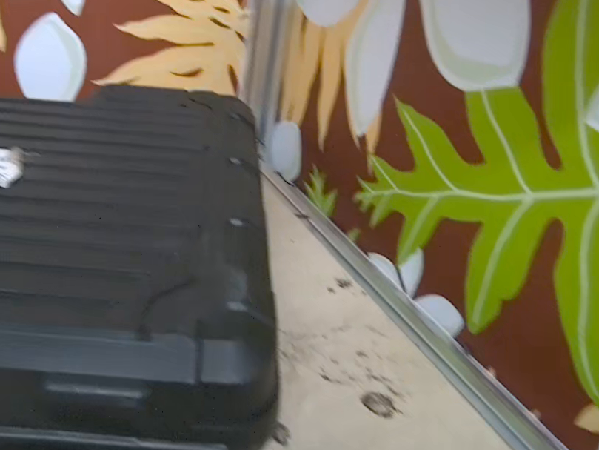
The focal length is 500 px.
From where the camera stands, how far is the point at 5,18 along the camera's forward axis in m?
0.408

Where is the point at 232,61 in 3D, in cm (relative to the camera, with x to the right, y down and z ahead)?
(-7.8, -16.9, 55.8)

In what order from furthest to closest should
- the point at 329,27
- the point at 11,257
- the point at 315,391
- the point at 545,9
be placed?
the point at 329,27
the point at 545,9
the point at 315,391
the point at 11,257

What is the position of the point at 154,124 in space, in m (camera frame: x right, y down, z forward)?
(-0.098, -0.062, 0.324)

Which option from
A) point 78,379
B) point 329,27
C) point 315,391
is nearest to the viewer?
point 78,379

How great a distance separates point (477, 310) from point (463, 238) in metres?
0.049

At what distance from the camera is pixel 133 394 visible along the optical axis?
6.55 inches

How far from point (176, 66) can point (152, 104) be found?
0.188m

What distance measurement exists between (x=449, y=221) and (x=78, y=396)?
304 millimetres

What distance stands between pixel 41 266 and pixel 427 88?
30.7 cm

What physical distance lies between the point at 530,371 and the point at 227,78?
0.392 meters

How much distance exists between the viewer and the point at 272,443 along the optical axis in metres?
0.240

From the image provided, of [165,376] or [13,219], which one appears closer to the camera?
[165,376]

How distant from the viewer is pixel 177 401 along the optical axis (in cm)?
17.1

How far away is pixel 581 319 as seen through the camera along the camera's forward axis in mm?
327

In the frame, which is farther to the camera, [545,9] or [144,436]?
[545,9]

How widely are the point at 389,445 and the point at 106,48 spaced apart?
0.413 m

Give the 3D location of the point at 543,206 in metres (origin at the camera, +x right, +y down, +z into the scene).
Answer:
(0.141, -0.009, 0.338)

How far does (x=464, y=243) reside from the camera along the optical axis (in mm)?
390

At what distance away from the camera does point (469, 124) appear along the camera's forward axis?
37.4 centimetres

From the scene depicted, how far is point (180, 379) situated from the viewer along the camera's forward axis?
17.0 centimetres

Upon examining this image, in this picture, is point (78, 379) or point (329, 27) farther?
point (329, 27)

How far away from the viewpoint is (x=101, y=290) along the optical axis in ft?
0.613
